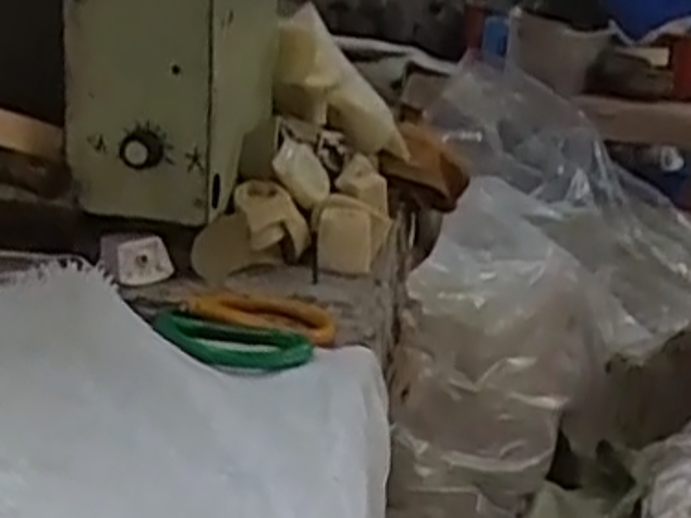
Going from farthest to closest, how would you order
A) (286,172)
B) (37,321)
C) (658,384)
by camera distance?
(658,384) > (286,172) > (37,321)

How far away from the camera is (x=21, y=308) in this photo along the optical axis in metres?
0.63

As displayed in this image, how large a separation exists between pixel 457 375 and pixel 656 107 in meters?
0.70

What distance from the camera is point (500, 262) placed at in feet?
3.85

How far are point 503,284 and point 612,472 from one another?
0.27m

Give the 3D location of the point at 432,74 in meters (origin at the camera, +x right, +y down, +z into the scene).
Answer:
(0.123, -0.263, 1.497)

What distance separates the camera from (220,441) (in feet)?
1.70

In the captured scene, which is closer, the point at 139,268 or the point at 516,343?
the point at 139,268

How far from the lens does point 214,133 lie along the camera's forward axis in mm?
721

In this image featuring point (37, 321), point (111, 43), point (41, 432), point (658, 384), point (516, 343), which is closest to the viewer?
point (41, 432)

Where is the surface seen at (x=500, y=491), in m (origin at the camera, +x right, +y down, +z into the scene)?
(0.171, 0.257, 1.163)

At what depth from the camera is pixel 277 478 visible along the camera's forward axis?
48.8 centimetres

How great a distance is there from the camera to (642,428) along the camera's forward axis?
1.34 meters

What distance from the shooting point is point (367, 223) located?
784mm

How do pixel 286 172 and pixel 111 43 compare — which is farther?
pixel 286 172

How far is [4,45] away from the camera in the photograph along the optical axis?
2.429 ft

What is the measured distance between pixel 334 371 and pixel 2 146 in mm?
284

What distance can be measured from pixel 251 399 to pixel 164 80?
24.9 cm

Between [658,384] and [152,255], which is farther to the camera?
[658,384]

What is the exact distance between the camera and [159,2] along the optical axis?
0.68m

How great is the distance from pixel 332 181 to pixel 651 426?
2.350ft

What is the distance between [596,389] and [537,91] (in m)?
0.45

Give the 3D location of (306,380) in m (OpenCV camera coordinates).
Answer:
(-0.021, 0.067, 0.580)
